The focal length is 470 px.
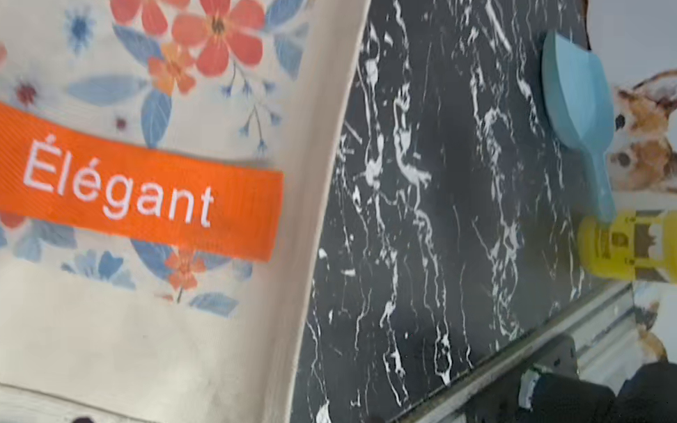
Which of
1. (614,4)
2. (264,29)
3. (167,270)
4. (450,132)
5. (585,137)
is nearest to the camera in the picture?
(167,270)

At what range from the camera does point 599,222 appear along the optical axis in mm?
616

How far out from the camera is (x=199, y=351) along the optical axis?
228 mm

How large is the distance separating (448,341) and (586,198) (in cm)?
32.4

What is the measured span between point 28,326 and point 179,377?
7.5cm

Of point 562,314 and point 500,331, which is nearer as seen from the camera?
point 500,331

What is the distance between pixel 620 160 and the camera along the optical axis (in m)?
0.728

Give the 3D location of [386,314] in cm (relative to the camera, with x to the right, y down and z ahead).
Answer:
(3.2, 7.4, 38.8)

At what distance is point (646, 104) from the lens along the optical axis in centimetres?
70.0

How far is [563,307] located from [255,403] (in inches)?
18.18

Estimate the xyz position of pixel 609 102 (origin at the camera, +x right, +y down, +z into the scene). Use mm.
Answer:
(325, -131, 671)

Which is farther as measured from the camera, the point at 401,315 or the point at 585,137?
the point at 585,137

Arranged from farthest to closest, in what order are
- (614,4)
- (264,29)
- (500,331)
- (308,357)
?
(614,4)
(500,331)
(308,357)
(264,29)

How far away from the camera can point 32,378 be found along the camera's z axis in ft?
0.598

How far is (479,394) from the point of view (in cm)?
47.1

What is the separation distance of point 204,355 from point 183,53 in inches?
5.51

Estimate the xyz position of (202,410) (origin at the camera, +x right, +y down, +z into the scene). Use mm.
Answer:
(-70, 94, 233)

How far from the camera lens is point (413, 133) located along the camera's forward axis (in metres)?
0.417

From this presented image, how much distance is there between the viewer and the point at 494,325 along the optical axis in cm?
50.1

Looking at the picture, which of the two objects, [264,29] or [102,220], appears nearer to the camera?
[102,220]

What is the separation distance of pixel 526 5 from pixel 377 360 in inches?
16.47

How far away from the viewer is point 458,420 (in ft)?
1.489

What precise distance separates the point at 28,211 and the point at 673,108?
746 mm
